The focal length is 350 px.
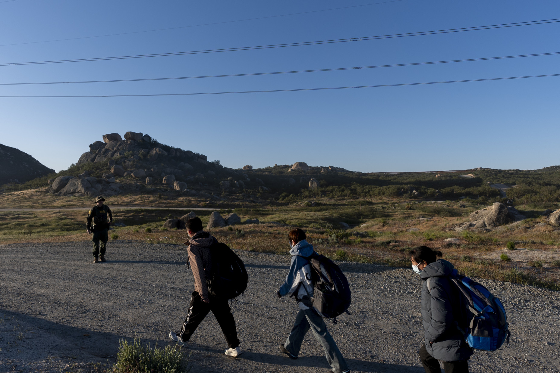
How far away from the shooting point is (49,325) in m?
6.82

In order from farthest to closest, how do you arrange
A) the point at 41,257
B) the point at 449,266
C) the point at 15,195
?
the point at 15,195, the point at 41,257, the point at 449,266

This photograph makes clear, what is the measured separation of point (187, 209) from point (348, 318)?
4486 cm

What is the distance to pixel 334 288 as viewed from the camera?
4.24 meters

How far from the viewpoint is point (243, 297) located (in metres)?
8.62

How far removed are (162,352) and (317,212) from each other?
146 ft

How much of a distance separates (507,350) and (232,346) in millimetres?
4461

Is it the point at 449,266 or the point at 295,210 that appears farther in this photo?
the point at 295,210

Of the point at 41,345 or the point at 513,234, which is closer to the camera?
the point at 41,345

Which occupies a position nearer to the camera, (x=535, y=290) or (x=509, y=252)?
(x=535, y=290)

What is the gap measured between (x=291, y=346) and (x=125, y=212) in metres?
43.2

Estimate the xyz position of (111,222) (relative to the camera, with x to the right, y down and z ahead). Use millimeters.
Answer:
(-6257, 1361, 13120)

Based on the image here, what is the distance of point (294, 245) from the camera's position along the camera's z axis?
4732 millimetres

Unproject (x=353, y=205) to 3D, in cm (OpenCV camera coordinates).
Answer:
(1248, 346, 5967)

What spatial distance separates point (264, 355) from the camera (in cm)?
552

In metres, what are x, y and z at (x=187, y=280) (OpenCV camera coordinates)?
(-2.78, 2.85, 10.45)

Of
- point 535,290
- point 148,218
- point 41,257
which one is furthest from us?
point 148,218

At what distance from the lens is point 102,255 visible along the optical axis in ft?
43.8

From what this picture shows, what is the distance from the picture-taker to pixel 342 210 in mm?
48904

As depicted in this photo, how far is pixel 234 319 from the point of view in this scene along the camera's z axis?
6725 mm

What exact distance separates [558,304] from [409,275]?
145 inches

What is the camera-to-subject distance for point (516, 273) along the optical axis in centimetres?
1046

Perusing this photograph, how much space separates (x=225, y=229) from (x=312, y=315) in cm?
2145
